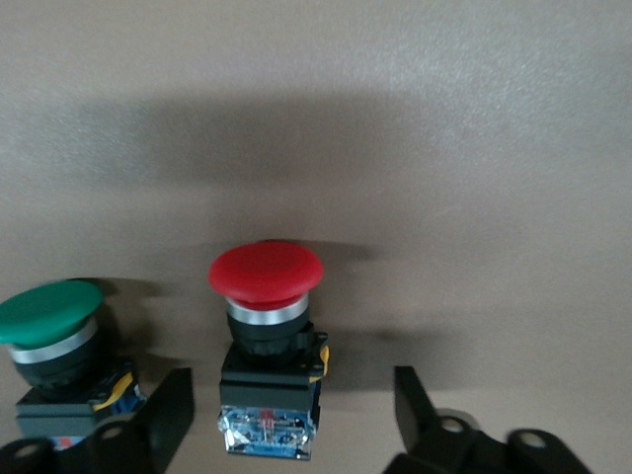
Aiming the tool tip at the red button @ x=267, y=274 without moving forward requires 0.7 centimetres left and 5.2 centimetres up.
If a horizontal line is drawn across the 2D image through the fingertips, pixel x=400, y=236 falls above it.
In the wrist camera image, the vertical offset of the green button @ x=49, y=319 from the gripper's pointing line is 3.3 centimetres up.
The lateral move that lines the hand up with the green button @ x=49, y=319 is 8.7 centimetres left.
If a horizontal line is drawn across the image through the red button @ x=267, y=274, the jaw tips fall below it.
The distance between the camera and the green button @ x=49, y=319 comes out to 13.8 centimetres.
